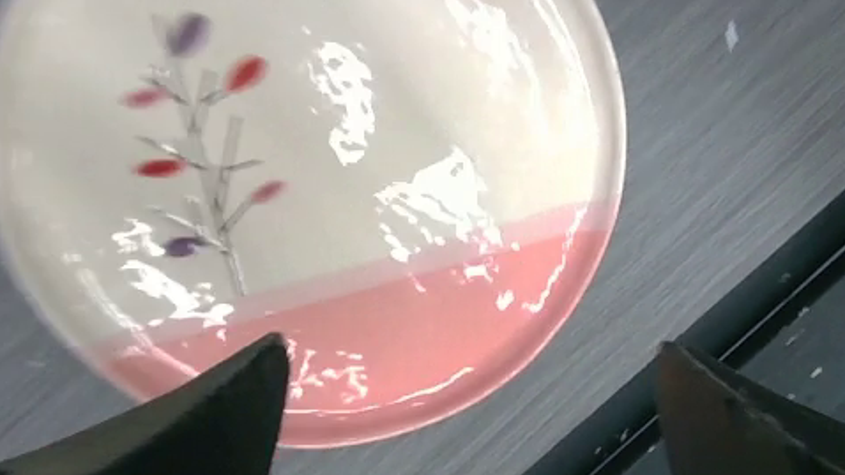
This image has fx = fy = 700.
- How far past the fingertips, in the pointing direction, is the cream-and-pink plate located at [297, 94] in cm?
= 11.3
- The cream-and-pink plate - right of the hand or not? Yes or no?
= No.
